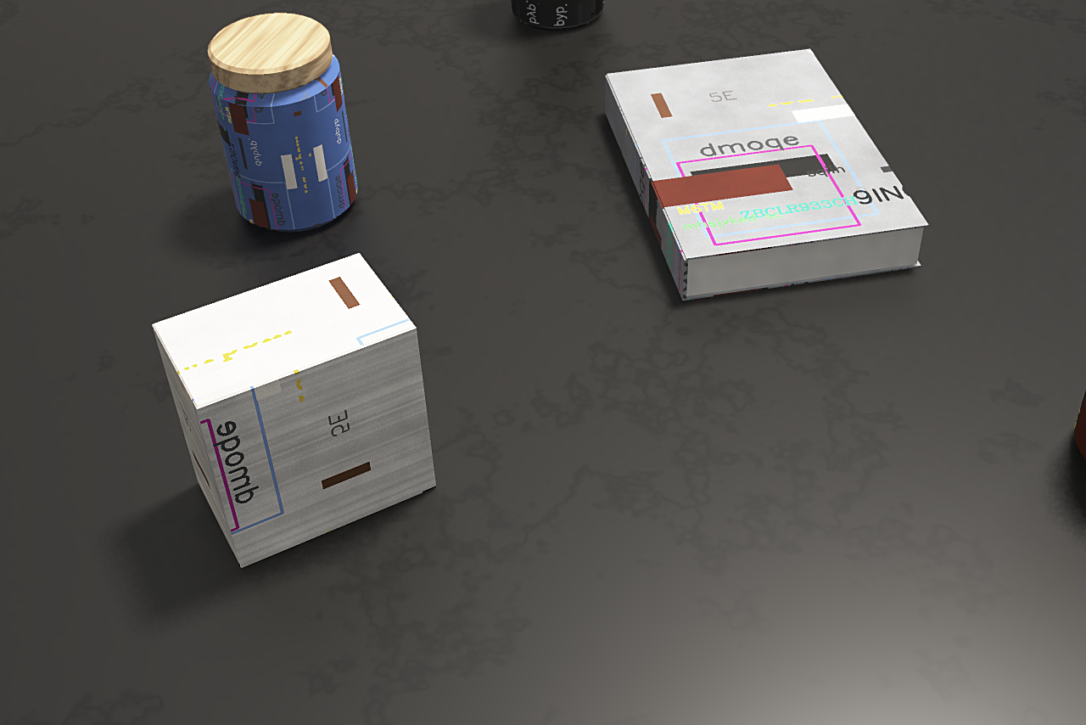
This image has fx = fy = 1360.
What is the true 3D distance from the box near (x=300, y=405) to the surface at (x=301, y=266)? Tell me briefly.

It comes to 8.5 inches.

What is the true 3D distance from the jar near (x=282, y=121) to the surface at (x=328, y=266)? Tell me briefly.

It comes to 6.5 inches.

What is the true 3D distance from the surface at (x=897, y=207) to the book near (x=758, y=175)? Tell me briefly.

It comes to 3.1 inches.

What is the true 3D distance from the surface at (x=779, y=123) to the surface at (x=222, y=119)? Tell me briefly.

It comes to 12.6 inches.

